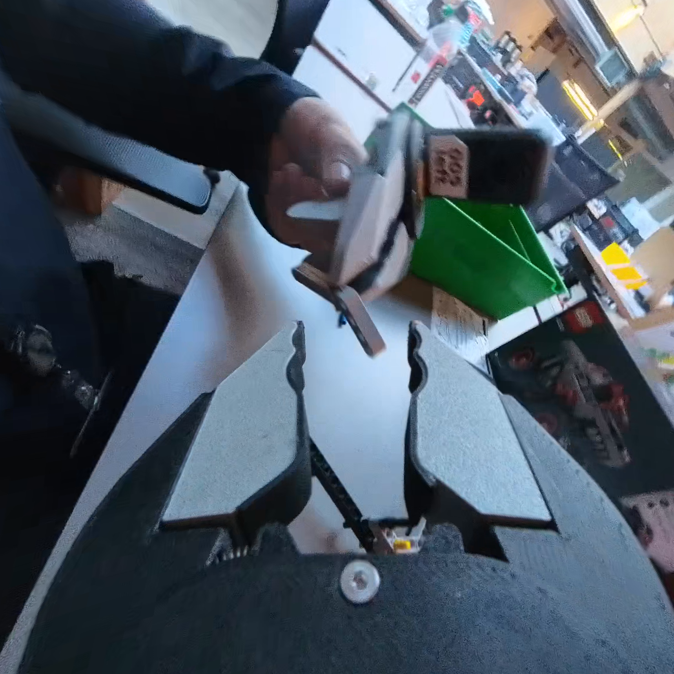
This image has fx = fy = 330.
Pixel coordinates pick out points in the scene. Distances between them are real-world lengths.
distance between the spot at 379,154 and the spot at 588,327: 12.2 inches.
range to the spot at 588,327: 13.3 inches.
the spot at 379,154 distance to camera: 6.9 inches.
